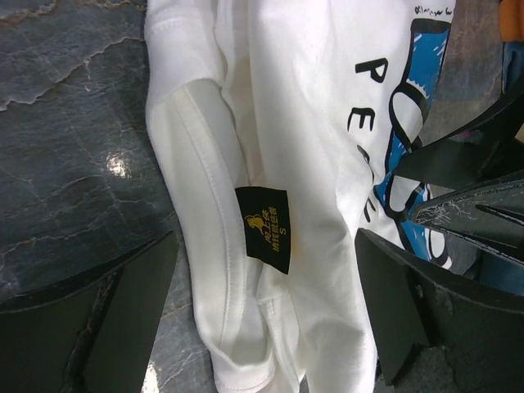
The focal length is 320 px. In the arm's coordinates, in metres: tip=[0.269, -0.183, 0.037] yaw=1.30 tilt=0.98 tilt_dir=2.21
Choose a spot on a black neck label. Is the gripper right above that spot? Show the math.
Black neck label: pixel (264, 208)
Spot straight below the gripper: (238, 230)
Offset right in the image ≈ 0.004 m
Offset up in the image ≈ 0.012 m
Image right, in the arm's axes = (cos(yaw), sin(yaw)) = (cos(1.30), sin(1.30)) = (0.267, 0.964)
Image up, in the arm's axes = (-sin(yaw), cos(yaw)) = (-0.964, 0.267)
Move = offset right * image right + offset up * image up = 0.004 * (0.267, 0.964) + 0.012 * (-0.964, 0.267) = (-0.011, 0.007) m
New position = tip + move = (0.269, -0.183) + (-0.011, 0.007) = (0.258, -0.176) m
Distance to move = sqrt((-0.011)^2 + 0.007^2) = 0.013 m
Lined up (within 0.02 m)? 0.013 < 0.02, so yes
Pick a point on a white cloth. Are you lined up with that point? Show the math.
White cloth: pixel (257, 86)
Spot straight below the gripper: (238, 230)
Offset right in the image ≈ -0.006 m, ignoring height (the point only appears right of the landing spot because of the viewpoint)
Offset up in the image ≈ 0.066 m
Image right, in the arm's axes = (cos(yaw), sin(yaw)) = (cos(1.30), sin(1.30)) = (0.267, 0.964)
Image up, in the arm's axes = (-sin(yaw), cos(yaw)) = (-0.964, 0.267)
Move = offset right * image right + offset up * image up = -0.006 * (0.267, 0.964) + 0.066 * (-0.964, 0.267) = (-0.065, 0.012) m
New position = tip + move = (0.269, -0.183) + (-0.065, 0.012) = (0.204, -0.171) m
Distance to move = sqrt((-0.065)^2 + 0.012^2) = 0.066 m
Lined up (within 0.02 m)? 0.066 >= 0.02, so no
